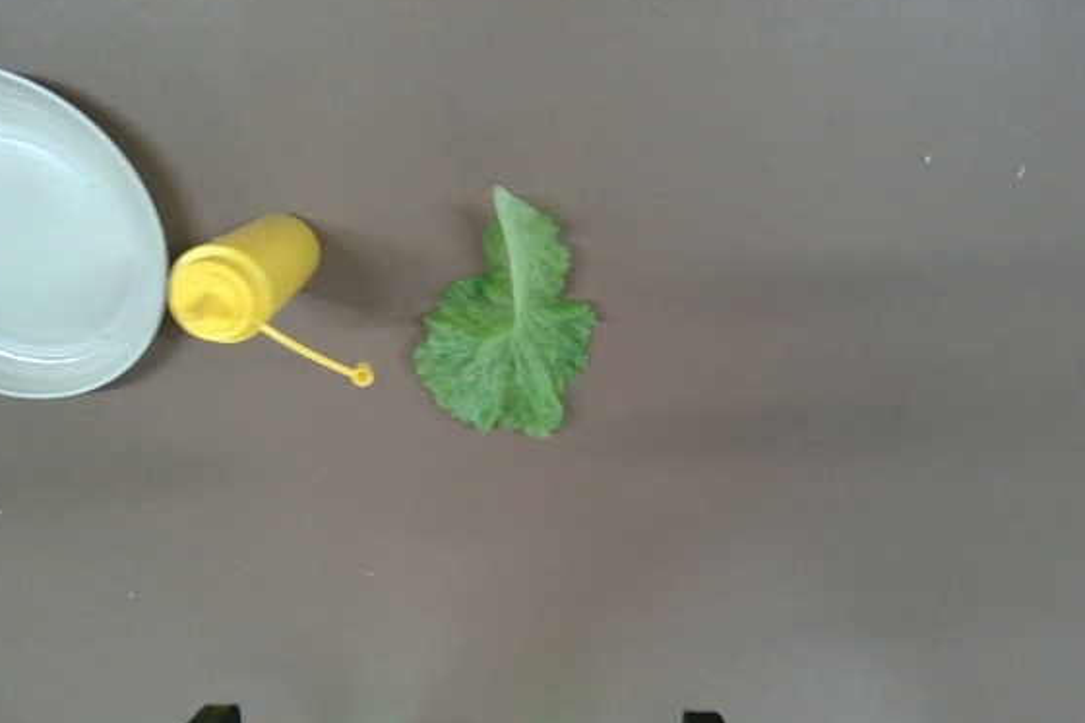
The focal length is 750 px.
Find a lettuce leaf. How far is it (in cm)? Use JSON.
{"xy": [510, 336], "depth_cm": 49.4}
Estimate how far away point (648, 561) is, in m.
0.600
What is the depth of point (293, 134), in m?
0.455
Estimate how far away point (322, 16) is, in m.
0.430
